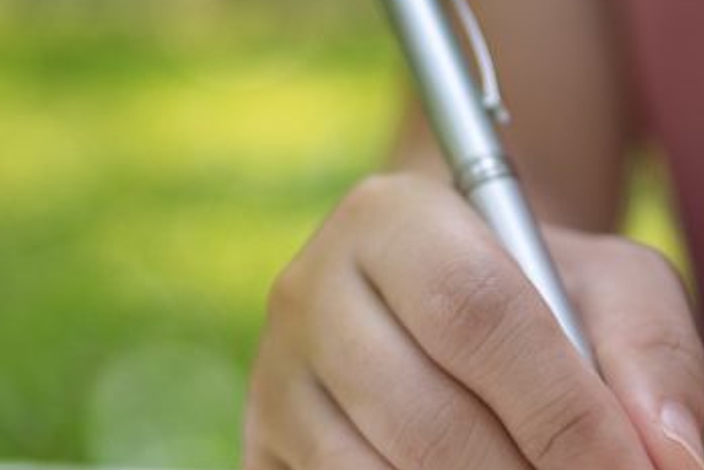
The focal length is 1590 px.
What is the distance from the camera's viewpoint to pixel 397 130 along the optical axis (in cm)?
108

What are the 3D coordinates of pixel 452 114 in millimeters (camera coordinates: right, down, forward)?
(46, -56, 749)

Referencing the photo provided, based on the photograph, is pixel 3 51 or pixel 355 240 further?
pixel 3 51

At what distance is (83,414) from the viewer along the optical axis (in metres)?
2.11

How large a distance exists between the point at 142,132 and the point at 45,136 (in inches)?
11.8

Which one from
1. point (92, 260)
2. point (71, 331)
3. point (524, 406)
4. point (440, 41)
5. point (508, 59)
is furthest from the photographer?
point (92, 260)

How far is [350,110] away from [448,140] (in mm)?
3923

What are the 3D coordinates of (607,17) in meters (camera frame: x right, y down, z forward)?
(0.18, -0.15, 1.14)

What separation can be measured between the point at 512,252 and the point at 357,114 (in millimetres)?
3902

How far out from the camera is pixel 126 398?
7.23 feet

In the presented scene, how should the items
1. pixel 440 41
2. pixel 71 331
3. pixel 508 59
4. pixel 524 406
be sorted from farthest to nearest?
pixel 71 331 > pixel 508 59 > pixel 440 41 > pixel 524 406

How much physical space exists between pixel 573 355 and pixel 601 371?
6 cm

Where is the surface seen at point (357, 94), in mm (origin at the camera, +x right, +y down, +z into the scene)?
(13, -434, 4944)

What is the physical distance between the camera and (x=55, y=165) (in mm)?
3834

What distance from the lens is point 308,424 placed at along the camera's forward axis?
66cm

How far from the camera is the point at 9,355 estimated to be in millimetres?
2289

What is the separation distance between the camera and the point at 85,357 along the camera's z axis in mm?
2346

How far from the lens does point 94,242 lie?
3.08m

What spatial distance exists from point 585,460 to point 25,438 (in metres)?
1.53

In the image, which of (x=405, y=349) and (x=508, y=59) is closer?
(x=405, y=349)

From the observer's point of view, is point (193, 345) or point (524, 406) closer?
point (524, 406)

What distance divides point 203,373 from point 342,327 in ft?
5.69

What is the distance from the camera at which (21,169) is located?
12.3 feet
